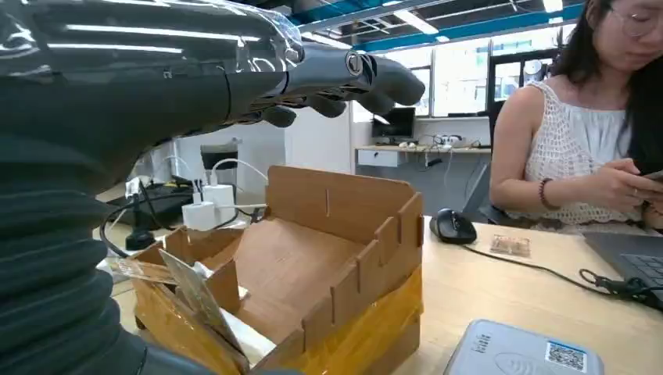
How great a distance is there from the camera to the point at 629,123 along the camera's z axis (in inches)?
26.62

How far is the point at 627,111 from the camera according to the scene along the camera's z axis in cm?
67.7

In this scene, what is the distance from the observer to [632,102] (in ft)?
2.215

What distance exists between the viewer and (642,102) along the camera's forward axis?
665 millimetres

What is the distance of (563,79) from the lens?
2.346ft
